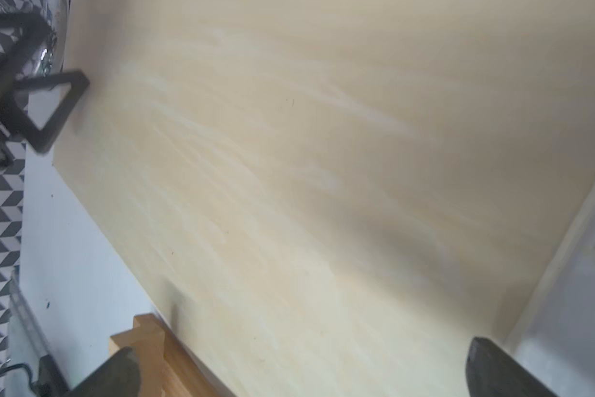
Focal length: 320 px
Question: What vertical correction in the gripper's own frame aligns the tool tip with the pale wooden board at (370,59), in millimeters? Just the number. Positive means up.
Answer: 67

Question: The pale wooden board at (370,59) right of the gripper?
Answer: Yes.

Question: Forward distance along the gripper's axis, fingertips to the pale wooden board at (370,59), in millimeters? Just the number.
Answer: 77

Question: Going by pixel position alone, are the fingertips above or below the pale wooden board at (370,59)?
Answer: Below.

